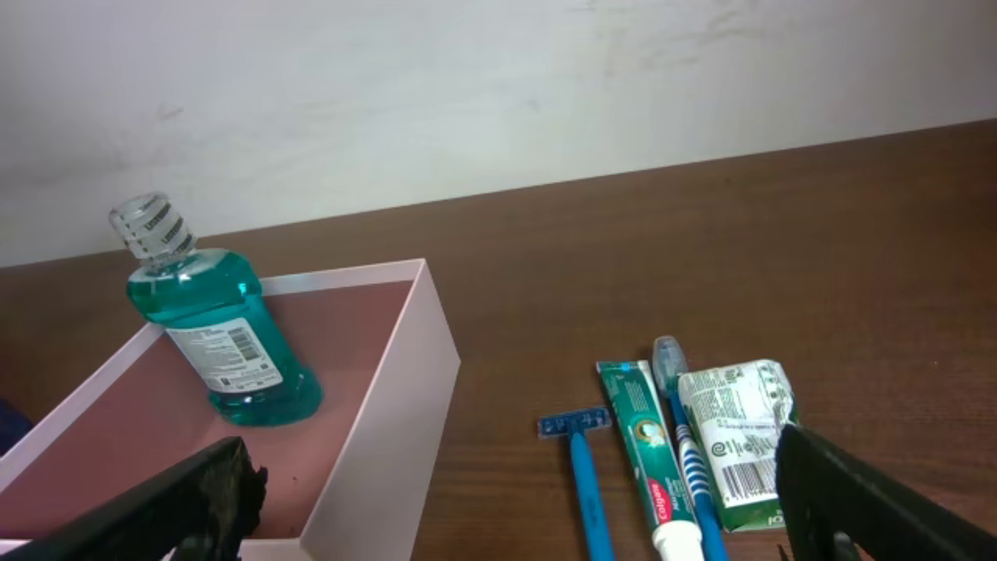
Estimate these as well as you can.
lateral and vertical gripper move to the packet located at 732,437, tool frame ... 11 centimetres to the right and 10 centimetres down.
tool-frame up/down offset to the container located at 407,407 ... 11 centimetres down.
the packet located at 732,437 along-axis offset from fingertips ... 12 centimetres.
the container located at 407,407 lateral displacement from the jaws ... 5 centimetres to the left.
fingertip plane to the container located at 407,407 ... 15 centimetres.
